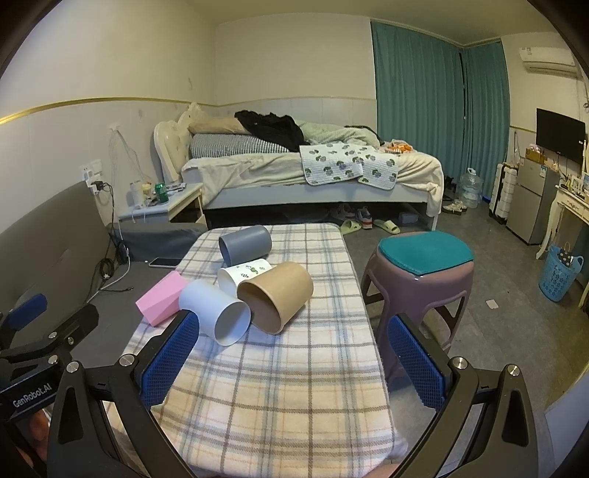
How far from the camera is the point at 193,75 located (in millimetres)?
1700

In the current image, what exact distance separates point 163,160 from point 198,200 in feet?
1.37

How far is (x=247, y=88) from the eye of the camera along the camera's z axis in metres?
2.36

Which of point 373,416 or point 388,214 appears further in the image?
point 388,214

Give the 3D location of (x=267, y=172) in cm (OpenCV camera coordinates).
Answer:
(-17.9, -50.9, 147.7)

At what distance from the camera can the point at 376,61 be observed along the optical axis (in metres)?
2.10

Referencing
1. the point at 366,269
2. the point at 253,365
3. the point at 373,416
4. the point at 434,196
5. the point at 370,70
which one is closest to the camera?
the point at 373,416

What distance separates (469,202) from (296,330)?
2833 millimetres

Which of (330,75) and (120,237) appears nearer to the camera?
(120,237)

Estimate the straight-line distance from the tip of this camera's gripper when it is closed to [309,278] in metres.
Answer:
0.22

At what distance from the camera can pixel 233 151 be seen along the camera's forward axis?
5.076 feet

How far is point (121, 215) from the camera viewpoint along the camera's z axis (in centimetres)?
102.0

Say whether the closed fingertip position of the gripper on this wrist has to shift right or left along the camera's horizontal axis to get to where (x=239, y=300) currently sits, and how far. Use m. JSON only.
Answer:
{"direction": "left", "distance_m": 0.076}

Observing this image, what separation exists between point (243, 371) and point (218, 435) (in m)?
0.10

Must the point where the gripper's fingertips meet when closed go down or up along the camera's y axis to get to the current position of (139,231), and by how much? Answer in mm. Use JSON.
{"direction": "up", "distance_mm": 107}

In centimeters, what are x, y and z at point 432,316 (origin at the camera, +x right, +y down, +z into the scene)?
(66.3, 32.9, 90.5)

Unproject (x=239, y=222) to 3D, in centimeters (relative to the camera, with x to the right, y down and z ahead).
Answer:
(-44.5, -20.2, 179.2)

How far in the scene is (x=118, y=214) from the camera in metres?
1.02

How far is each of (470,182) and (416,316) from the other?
250.3 centimetres

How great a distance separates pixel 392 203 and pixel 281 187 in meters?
1.10

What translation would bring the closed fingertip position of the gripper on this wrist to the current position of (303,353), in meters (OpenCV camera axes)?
(0.012, 0.108, 0.156)

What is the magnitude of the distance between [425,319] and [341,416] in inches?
35.61

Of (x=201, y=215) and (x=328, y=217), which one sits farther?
(x=328, y=217)

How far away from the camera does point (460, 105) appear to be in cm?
223.2

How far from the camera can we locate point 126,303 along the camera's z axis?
63.5 cm

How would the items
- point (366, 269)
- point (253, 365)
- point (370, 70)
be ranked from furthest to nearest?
point (370, 70)
point (366, 269)
point (253, 365)

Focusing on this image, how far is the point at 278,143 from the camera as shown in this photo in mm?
1539
